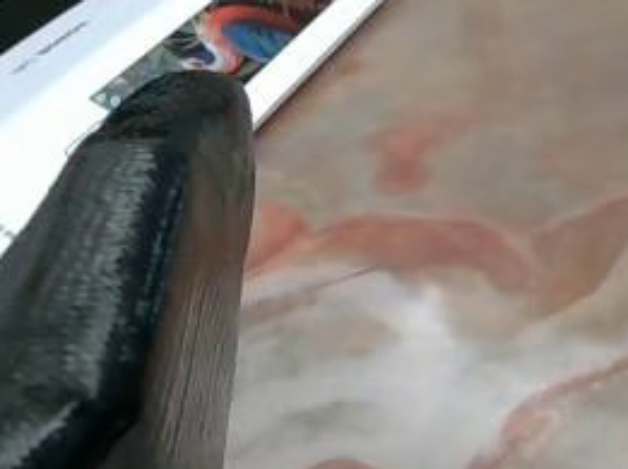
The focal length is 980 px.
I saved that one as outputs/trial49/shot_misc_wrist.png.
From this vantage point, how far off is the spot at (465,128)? About 12.1 in from the camera.
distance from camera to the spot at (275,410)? 8.9 in from the camera.
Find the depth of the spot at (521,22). About 14.3 in.
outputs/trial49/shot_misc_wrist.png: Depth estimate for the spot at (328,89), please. Close to 13.9 in.
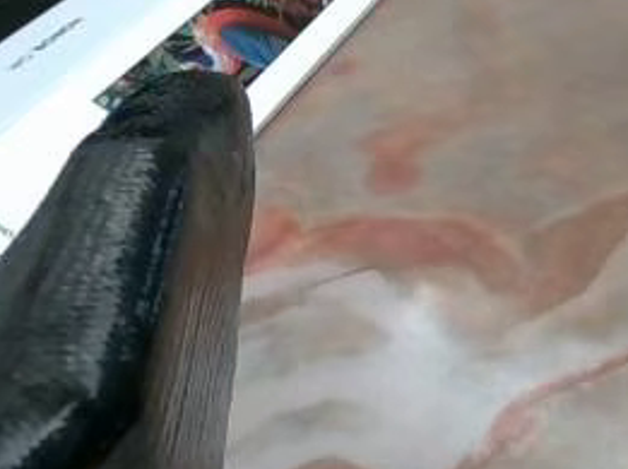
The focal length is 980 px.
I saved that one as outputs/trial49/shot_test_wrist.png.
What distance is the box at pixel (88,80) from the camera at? That's 12.8 in.
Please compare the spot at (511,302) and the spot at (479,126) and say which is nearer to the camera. I'd say the spot at (511,302).
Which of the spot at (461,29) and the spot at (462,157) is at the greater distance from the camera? The spot at (461,29) is the more distant one.
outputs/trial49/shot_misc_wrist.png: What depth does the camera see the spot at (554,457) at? Maybe 7.7 in.
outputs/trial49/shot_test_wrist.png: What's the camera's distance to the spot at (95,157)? Close to 2.9 in.
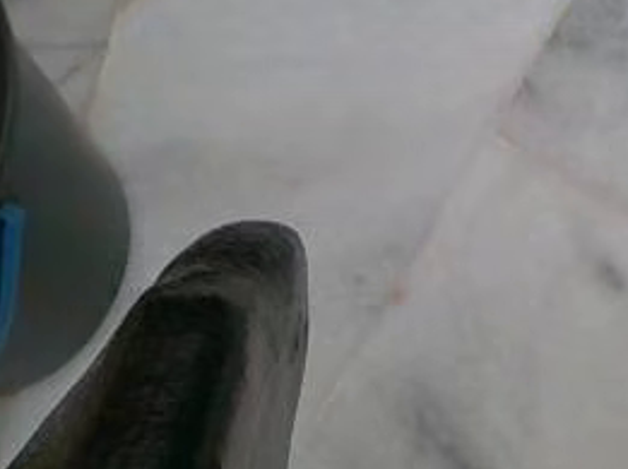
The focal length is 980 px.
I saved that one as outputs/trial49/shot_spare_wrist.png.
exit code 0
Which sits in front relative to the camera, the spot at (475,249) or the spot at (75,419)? The spot at (75,419) is closer.
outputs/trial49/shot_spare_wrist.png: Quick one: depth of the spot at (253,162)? Depth: 28.6 in.
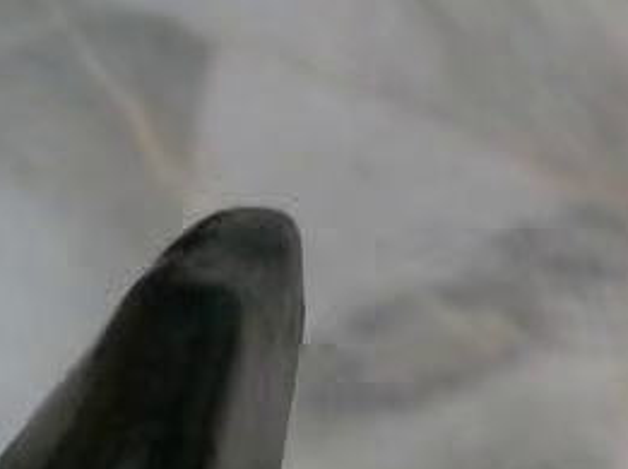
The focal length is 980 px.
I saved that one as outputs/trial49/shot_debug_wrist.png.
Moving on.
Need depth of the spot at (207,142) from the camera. It's 27.4 in away.
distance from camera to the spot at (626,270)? The depth is 24.5 in.
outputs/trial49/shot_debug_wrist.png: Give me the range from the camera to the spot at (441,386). Depth: 25.2 in.
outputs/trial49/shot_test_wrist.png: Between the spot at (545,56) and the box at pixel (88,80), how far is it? About 6.1 in.
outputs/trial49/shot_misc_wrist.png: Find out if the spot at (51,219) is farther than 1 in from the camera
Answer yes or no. yes
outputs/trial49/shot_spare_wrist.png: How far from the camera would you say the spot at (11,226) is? The camera is 20.5 in from the spot at (11,226).
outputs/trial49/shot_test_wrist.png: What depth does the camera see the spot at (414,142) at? Maybe 12.1 in.
